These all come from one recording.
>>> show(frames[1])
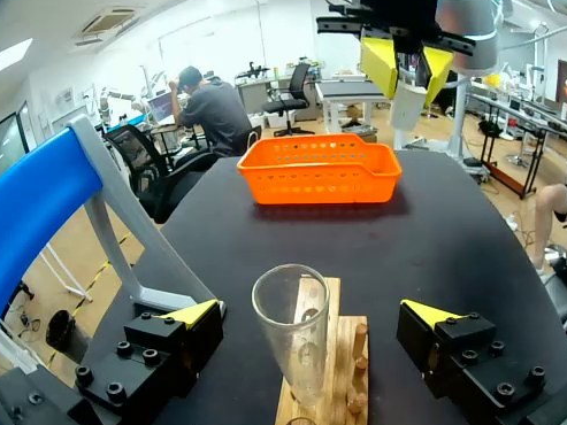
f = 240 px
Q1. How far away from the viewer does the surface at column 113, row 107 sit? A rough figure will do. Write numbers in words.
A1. two hundred thirty-six centimetres

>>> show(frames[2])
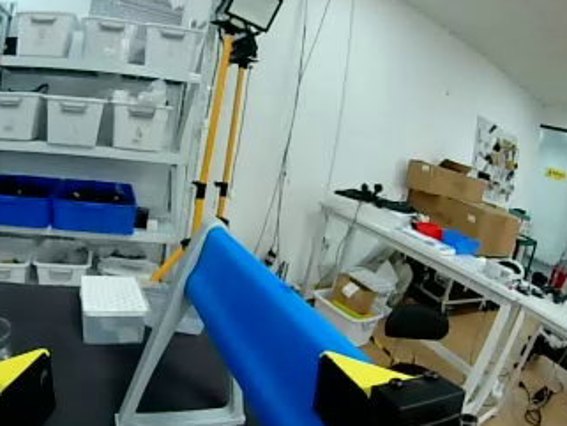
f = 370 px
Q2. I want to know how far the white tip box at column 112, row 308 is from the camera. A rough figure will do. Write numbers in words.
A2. fifty-two centimetres

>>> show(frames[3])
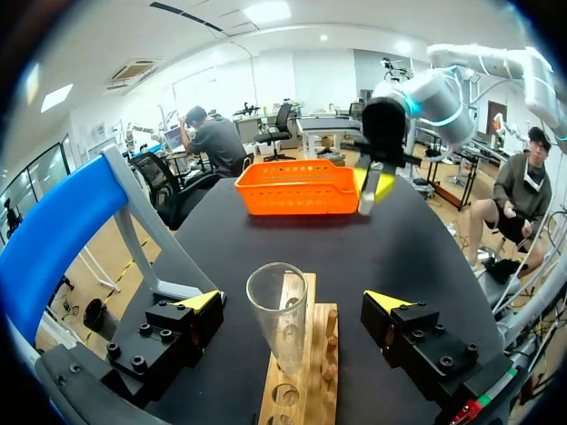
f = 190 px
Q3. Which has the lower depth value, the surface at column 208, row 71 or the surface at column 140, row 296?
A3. the surface at column 140, row 296

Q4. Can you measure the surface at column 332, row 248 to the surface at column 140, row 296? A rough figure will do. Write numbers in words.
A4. forty-one centimetres

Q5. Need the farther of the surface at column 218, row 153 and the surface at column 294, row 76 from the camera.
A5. the surface at column 294, row 76

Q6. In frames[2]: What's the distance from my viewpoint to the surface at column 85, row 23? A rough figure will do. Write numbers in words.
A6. one hundred forty-four centimetres

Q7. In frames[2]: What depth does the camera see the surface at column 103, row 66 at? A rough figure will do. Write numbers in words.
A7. one hundred fifty-one centimetres

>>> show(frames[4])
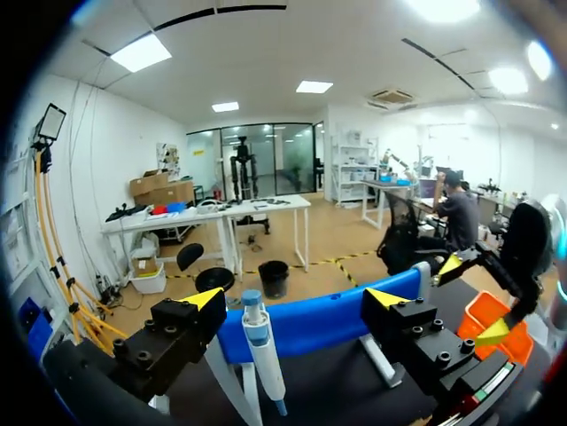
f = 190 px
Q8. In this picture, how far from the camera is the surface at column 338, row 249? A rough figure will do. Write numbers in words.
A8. two hundred forty-two centimetres

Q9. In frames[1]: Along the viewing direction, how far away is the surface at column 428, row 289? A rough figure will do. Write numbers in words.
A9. twenty-six centimetres

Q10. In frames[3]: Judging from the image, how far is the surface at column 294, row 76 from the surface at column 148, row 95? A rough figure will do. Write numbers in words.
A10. four hundred twenty centimetres

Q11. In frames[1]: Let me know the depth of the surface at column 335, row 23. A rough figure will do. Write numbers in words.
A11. sixteen centimetres

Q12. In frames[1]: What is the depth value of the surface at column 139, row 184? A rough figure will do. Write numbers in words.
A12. one hundred twenty-one centimetres

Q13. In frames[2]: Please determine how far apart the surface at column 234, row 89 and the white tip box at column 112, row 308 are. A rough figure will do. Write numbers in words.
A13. two hundred eight centimetres

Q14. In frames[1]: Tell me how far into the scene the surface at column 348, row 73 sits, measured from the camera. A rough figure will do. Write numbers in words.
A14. three hundred fifteen centimetres

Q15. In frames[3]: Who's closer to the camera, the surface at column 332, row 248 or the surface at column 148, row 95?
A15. the surface at column 332, row 248

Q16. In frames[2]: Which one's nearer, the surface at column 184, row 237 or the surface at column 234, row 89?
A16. the surface at column 184, row 237

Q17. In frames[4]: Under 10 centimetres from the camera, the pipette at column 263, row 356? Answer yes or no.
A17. no

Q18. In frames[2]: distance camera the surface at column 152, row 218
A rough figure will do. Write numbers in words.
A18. two hundred eleven centimetres

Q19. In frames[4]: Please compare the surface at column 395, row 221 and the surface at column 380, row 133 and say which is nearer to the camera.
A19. the surface at column 395, row 221

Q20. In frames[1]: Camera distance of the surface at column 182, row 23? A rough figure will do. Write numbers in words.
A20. three hundred ninety-two centimetres

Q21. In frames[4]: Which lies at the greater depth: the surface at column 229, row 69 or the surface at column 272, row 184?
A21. the surface at column 272, row 184

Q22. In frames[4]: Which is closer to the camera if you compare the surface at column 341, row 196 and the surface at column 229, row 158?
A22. the surface at column 341, row 196

